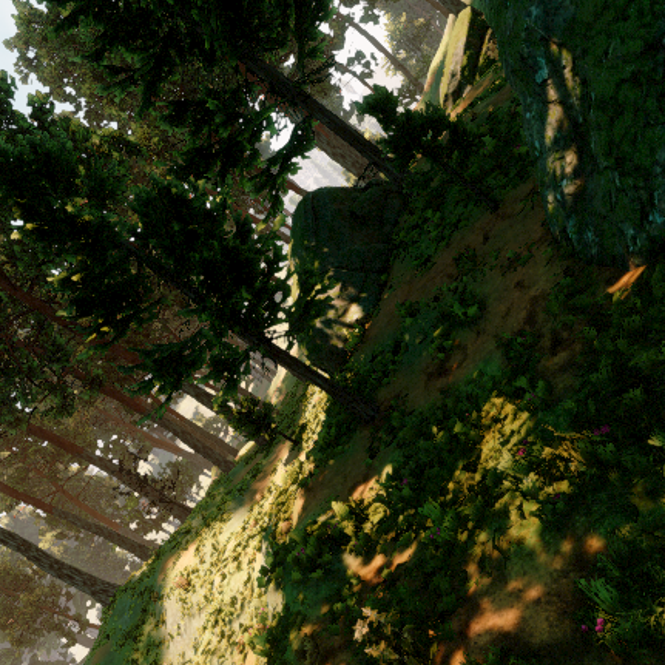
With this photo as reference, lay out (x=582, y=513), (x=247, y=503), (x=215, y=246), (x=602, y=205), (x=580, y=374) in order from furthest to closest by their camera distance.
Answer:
(x=247, y=503) > (x=215, y=246) > (x=602, y=205) > (x=580, y=374) > (x=582, y=513)

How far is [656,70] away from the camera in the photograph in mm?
5183

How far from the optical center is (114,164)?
1009 centimetres

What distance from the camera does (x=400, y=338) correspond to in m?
11.4

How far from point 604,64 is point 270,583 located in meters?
8.94

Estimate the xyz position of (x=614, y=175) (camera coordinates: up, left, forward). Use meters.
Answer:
(1.91, -3.45, 6.15)

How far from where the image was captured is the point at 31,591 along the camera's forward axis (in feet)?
181

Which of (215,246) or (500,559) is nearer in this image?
(500,559)

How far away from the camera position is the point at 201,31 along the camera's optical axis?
550 inches

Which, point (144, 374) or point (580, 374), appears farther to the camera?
point (144, 374)

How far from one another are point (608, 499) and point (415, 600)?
103 inches

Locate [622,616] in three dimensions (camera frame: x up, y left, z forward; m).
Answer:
(-2.15, -2.19, 3.67)

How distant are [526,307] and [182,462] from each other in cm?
7849

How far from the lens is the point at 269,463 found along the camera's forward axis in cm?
2210

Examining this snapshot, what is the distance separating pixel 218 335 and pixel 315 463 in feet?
14.0

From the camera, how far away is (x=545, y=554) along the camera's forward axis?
4794 mm

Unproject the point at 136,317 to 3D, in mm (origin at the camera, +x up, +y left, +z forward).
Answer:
(297, 3993, 10032)

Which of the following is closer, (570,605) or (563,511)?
(570,605)

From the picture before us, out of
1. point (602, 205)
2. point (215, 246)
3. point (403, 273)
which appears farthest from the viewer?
point (403, 273)

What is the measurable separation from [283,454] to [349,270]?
1027 centimetres

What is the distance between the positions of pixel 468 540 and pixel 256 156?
12.2 m

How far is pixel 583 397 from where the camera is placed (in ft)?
18.5

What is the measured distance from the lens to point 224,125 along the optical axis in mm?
12596
